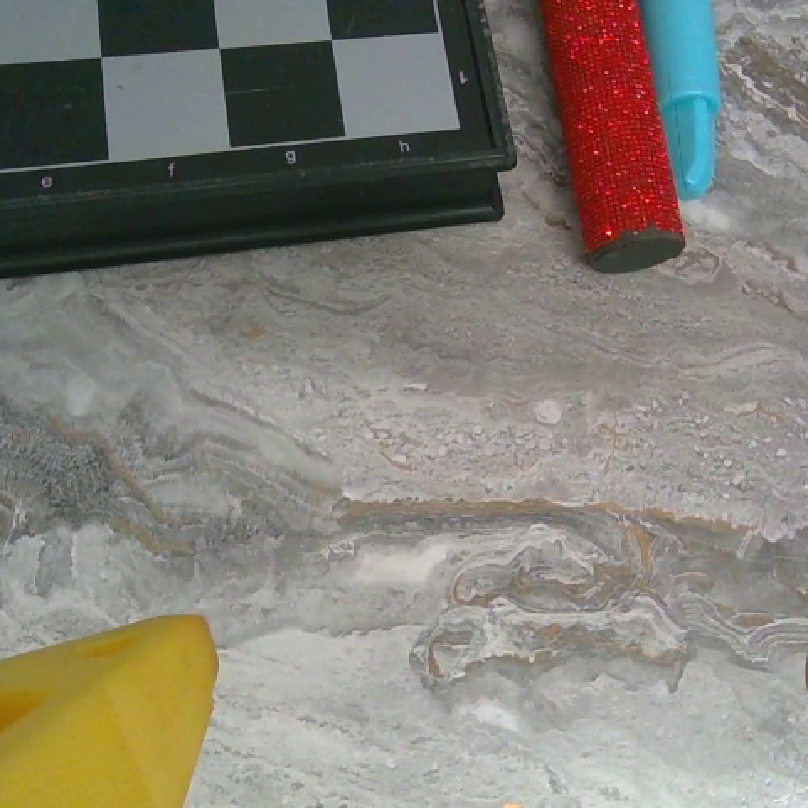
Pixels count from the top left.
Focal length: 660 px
Q1. Quick one: is the gripper right or left of the cyan plastic tube near (680,26) in the frame?
a: right b: left
A1. b

Q2. Does the hand show up to the left of the red glitter tube near (601,68) in the frame?
a: Yes b: No
A2. a

Q3. would the gripper's fingertips end up beyond the red glitter tube near (601,68) after going 0.49 metres forward?
a: Yes b: No
A3. a

